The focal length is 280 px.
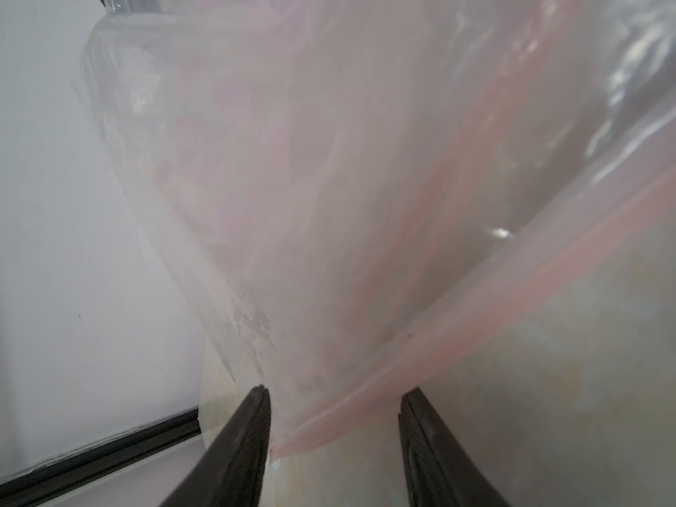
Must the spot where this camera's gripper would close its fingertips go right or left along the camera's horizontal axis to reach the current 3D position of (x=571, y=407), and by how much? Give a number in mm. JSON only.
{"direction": "right", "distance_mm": 64}

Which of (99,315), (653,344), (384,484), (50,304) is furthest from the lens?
(99,315)

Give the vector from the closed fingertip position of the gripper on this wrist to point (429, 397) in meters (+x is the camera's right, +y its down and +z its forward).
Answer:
(0.038, 0.004, 0.014)

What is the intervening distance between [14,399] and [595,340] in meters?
0.55

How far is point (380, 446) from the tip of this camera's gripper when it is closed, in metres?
0.06

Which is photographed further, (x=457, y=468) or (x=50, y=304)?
(x=50, y=304)

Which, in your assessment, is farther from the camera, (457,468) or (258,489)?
(258,489)

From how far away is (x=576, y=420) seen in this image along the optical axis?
0.08 metres

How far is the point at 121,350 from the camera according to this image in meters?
0.39

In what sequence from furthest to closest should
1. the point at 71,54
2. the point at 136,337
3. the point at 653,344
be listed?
the point at 136,337 → the point at 71,54 → the point at 653,344

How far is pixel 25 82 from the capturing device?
227mm

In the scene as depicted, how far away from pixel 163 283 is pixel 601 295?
428 millimetres

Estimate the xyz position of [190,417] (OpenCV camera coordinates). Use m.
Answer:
(-0.251, 0.260, 0.482)

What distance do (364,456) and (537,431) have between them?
84mm

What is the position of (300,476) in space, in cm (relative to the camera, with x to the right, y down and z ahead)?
(-2.5, 13.7, 19.0)

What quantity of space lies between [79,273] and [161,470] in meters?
0.32

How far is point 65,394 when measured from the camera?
0.37m

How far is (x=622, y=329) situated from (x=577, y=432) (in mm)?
29

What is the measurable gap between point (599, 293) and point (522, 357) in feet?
0.09

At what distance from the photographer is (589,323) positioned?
7.3 cm

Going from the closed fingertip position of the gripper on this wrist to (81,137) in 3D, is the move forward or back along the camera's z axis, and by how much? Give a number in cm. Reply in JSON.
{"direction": "forward", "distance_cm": 16.6}

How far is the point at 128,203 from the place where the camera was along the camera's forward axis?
0.31 meters

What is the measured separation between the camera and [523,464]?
8.8 cm

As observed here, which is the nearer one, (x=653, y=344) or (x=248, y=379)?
(x=653, y=344)

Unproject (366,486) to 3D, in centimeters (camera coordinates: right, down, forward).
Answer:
(1.3, 10.5, 14.1)

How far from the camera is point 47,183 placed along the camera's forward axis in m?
0.27

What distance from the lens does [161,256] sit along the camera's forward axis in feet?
1.16
